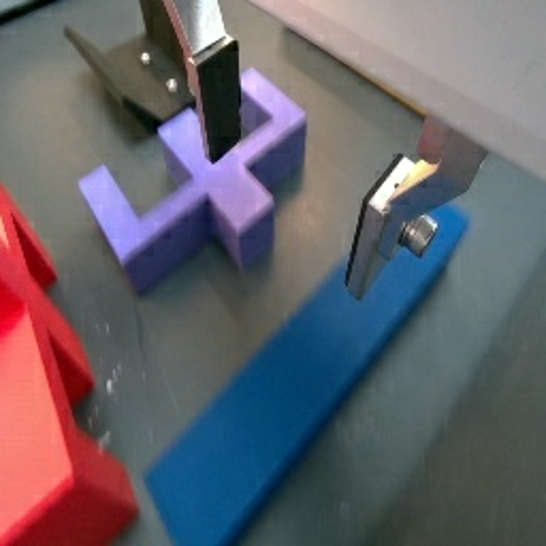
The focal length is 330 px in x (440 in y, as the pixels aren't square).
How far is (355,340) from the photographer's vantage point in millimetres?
163

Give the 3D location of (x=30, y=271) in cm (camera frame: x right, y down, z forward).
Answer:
(-15.2, 0.0, 21.3)

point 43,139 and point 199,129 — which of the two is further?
point 43,139

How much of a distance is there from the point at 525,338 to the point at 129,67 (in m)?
0.367

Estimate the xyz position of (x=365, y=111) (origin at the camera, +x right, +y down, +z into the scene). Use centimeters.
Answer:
(8.9, -10.9, 29.9)

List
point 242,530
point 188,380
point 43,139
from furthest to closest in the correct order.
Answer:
point 43,139, point 188,380, point 242,530

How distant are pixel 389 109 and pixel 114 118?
253mm

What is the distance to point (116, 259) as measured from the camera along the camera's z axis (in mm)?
236

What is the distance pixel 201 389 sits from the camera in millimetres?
192

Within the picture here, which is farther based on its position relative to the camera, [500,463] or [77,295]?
[77,295]

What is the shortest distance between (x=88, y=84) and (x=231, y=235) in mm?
233

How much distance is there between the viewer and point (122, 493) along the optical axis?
0.498 ft

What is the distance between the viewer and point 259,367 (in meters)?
0.158

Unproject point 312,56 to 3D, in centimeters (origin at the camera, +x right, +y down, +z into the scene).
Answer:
(4.7, -16.8, 34.2)

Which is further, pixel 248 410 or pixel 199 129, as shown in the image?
pixel 199 129

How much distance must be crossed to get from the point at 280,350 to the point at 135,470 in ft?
0.300

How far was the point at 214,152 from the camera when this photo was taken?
0.161 metres

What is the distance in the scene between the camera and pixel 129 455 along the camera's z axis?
177mm

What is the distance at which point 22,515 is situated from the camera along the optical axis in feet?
0.355

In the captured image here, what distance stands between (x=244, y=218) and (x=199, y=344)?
0.212 feet

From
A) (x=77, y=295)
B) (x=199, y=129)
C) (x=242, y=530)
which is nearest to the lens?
(x=242, y=530)

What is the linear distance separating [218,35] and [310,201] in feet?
0.432

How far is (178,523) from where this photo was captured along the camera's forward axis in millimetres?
131
